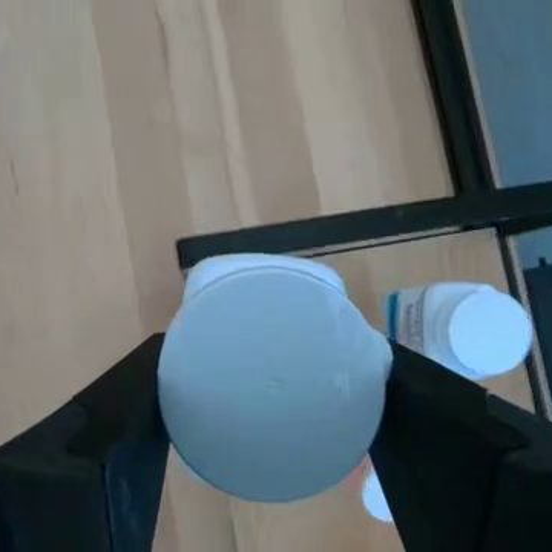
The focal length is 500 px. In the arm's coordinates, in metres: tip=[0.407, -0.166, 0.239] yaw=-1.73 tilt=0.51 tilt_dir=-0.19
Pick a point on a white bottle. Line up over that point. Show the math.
White bottle: pixel (272, 394)
Spot straight below the gripper: (259, 356)
Error right in the picture ≈ -0.001 m
Error up in the picture ≈ -0.006 m
Picture right, in the arm's axes = (cos(yaw), sin(yaw)) = (cos(-1.73), sin(-1.73)) = (-0.159, -0.987)
Picture up, in the arm's axes = (-sin(yaw), cos(yaw)) = (0.987, -0.159)
Move = error right · picture right + error up · picture up = -0.001 · (-0.159, -0.987) + (-0.006) · (0.987, -0.159) = (-0.006, 0.002) m
New position = tip + move = (0.407, -0.166) + (-0.006, 0.002) = (0.401, -0.164) m
Distance to move = √((-0.006)² + 0.002²) = 0.006 m
Lined up before the move (within 0.02 m)? 0.006 < 0.02, so yes
